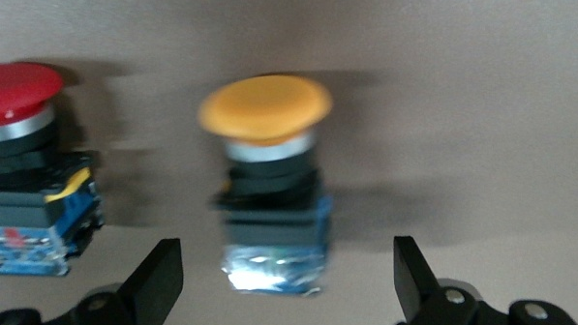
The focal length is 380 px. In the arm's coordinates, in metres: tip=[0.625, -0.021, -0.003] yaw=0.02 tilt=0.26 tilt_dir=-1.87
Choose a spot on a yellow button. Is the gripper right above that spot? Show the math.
Yellow button: at (268, 187)
Going straight down, the gripper lands at: (287, 245)
Error right in the image ≈ -0.001 m
Error up in the image ≈ 0.044 m
Image right, in the arm's axes = (cos(yaw), sin(yaw)) = (cos(0.02), sin(0.02)) = (1.000, 0.020)
Image up, in the arm's axes = (-sin(yaw), cos(yaw)) = (-0.020, 1.000)
Move = error right · image right + error up · image up = -0.001 · (1.000, 0.020) + 0.044 · (-0.020, 1.000) = (-0.002, 0.044) m
Goal = tip + move = (0.625, -0.021) + (-0.002, 0.044) = (0.623, 0.023) m
Length of the move = √((-0.002)² + 0.044²) = 0.044 m
Lined up (within 0.02 m)? 0.044 ≥ 0.02, so no
